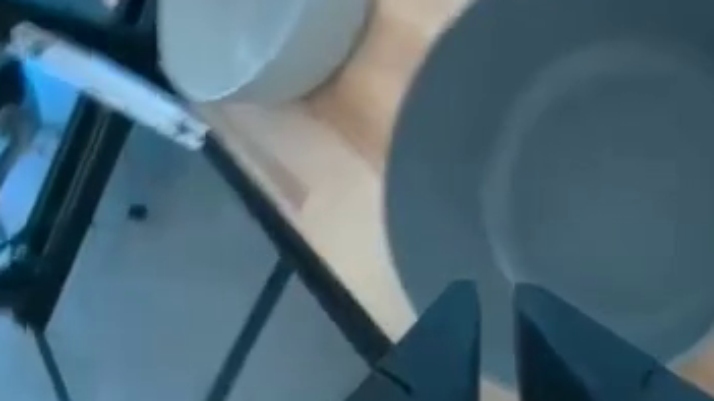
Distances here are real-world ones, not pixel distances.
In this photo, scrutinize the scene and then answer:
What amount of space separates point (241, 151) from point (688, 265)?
0.318 m

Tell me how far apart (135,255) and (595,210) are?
429 millimetres

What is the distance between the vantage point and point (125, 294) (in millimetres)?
593

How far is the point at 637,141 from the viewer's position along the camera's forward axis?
260 millimetres

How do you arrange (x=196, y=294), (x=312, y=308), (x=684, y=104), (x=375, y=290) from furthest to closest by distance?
(x=196, y=294), (x=312, y=308), (x=375, y=290), (x=684, y=104)

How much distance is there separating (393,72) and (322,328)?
0.154m

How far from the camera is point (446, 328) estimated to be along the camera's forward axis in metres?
0.084

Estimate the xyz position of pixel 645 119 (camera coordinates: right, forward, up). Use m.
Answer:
(0.118, 0.257, 0.033)

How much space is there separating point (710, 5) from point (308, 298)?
27.9 cm

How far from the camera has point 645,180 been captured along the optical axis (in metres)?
0.254

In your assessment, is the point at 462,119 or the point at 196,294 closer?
the point at 462,119

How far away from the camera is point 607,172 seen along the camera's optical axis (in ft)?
0.881

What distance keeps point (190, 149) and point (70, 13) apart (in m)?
0.136

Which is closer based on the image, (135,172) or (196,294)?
(196,294)

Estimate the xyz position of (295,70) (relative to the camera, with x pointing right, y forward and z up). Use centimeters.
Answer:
(-3.3, 38.0, 7.3)

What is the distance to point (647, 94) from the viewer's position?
0.845ft

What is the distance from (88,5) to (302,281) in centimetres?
31.0

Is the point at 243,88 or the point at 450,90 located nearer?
the point at 450,90

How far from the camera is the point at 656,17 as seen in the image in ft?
0.775

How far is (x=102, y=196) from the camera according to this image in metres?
0.647

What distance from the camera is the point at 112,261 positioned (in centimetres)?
61.6

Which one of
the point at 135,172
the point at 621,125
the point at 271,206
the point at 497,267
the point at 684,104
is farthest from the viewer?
the point at 135,172

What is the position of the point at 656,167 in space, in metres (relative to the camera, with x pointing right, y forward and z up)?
(0.120, 0.252, 0.013)
